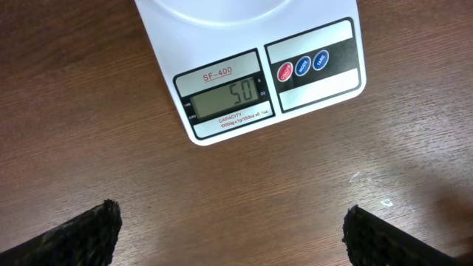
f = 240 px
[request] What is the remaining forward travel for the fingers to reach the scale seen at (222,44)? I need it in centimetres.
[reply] 11.7 cm from the fingertips.
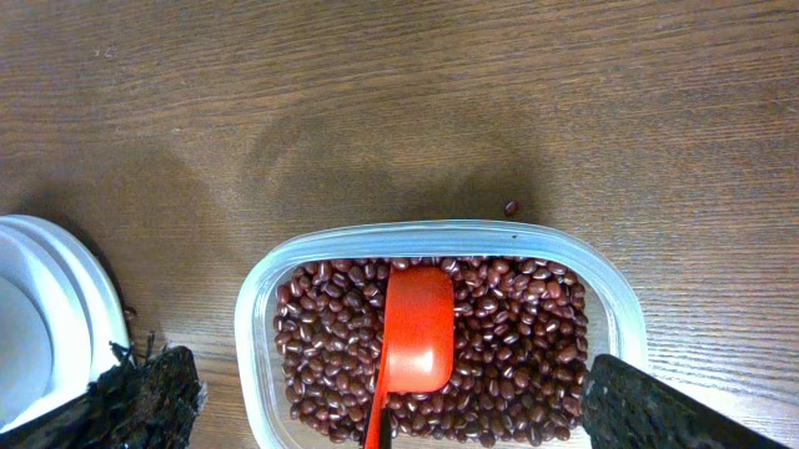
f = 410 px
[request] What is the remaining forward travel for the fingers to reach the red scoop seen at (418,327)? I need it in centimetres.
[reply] 5.2 cm from the fingertips.
